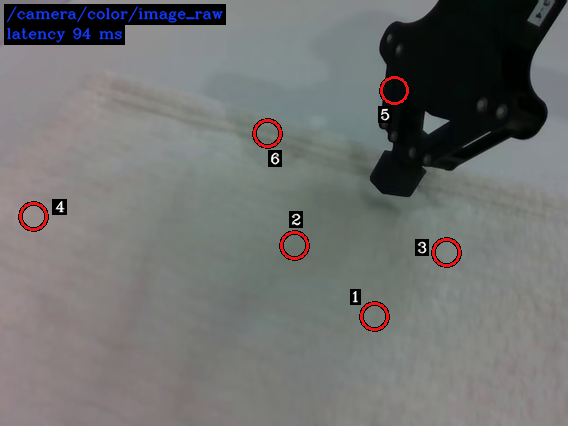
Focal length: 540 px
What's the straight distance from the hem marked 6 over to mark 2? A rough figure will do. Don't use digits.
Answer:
eighty-nine millimetres
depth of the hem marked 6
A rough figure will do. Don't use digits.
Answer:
three hundred thirty-three millimetres
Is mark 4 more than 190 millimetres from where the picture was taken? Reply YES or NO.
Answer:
YES
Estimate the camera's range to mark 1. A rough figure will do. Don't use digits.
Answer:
two hundred forty-nine millimetres
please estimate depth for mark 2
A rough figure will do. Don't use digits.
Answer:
two hundred seventy-six millimetres
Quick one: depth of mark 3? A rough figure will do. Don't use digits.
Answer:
two hundred seventy-eight millimetres
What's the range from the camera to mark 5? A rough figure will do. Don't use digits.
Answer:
two hundred fifty-six millimetres
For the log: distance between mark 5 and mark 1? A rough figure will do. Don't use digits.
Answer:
one hundred six millimetres
